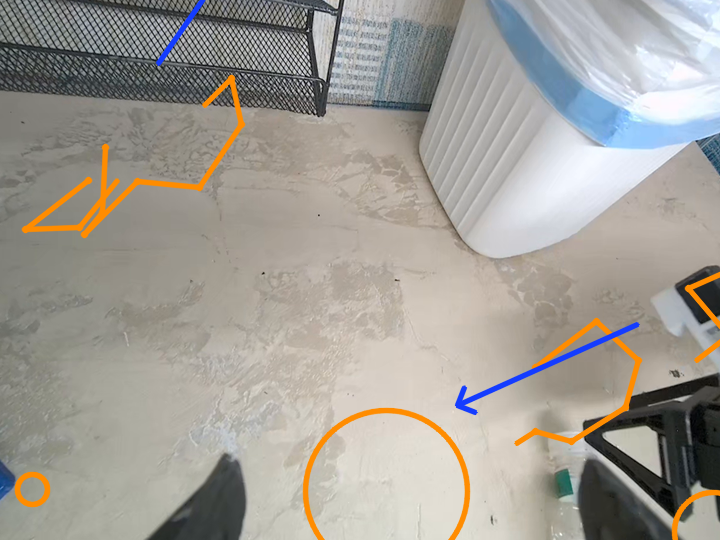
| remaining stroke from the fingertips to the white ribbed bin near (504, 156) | 29.6 cm |
